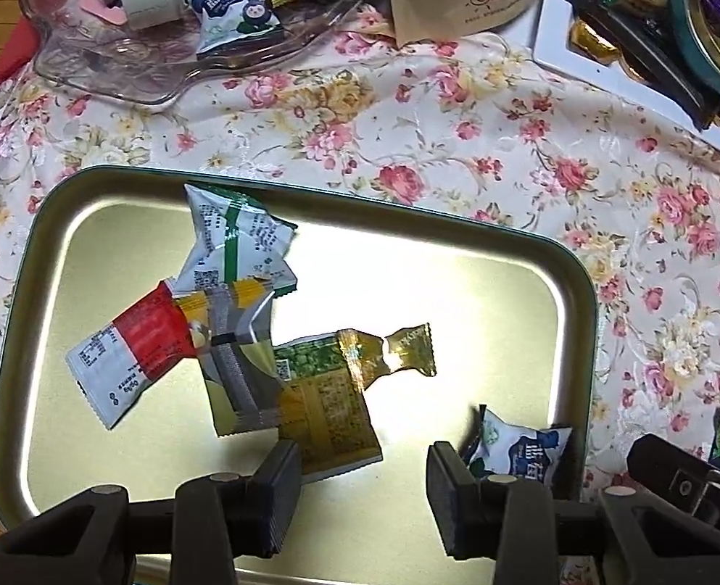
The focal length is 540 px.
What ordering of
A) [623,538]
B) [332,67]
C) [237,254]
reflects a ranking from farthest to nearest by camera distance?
[332,67] → [237,254] → [623,538]

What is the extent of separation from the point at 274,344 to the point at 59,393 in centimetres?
12.4

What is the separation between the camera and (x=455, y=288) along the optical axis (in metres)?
0.292

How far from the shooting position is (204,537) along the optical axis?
76 mm

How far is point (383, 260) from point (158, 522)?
0.217 meters

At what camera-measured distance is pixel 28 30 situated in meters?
0.294

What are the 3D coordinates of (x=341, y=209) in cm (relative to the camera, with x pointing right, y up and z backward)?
(-1.0, 4.4, -28.6)

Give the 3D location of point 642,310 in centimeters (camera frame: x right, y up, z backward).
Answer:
(17.3, -0.9, -30.1)

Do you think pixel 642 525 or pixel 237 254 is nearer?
pixel 642 525

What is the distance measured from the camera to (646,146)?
1.042ft

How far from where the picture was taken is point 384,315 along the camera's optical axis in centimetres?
28.6

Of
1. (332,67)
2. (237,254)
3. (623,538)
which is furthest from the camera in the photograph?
(332,67)

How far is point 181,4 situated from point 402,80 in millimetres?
143

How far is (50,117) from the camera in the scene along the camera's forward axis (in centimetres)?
27.6

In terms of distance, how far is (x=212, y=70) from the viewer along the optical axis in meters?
0.275

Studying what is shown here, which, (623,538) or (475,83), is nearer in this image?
(623,538)

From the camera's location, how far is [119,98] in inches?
10.54

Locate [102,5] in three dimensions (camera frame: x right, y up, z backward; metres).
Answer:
(-0.171, 0.194, -0.295)

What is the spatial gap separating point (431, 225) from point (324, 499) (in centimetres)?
15.5

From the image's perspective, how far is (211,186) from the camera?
0.898 feet

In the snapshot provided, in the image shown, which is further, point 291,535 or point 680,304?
point 680,304

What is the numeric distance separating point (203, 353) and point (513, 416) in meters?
0.167

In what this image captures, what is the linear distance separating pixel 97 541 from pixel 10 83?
1.169 feet
